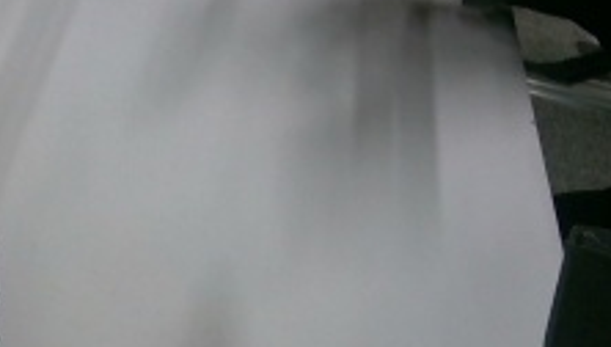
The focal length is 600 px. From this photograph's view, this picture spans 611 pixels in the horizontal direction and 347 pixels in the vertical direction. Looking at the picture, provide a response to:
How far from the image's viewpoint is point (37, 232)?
207 millimetres

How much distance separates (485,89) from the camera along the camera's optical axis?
12.69 inches

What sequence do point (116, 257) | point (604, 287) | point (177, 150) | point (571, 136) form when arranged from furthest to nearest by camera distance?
point (571, 136) > point (177, 150) > point (116, 257) > point (604, 287)

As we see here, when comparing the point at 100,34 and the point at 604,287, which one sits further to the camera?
the point at 100,34

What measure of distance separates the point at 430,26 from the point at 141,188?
0.191m

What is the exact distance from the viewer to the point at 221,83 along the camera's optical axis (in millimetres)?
276

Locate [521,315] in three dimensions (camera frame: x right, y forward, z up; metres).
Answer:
(0.084, 0.246, -0.056)

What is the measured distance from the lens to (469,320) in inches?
9.35

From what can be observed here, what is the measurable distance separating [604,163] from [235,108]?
116.1 cm

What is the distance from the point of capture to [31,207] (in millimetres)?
212

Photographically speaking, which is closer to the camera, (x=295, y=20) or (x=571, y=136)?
(x=295, y=20)

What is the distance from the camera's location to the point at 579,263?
91mm

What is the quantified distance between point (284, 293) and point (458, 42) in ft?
0.609

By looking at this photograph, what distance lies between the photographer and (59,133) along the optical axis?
0.235 meters

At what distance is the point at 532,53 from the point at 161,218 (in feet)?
4.420

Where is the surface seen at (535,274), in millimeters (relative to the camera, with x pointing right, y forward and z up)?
(94, 261, -42)

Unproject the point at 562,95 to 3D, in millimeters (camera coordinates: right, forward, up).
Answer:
(530, 1365, 160)

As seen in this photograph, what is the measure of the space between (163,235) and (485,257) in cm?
13.3

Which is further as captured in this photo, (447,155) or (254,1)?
(254,1)

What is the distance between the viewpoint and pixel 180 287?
0.690 feet

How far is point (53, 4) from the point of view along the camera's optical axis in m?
0.277

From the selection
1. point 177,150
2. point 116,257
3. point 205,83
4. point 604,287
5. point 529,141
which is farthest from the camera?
point 529,141

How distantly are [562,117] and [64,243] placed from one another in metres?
1.272
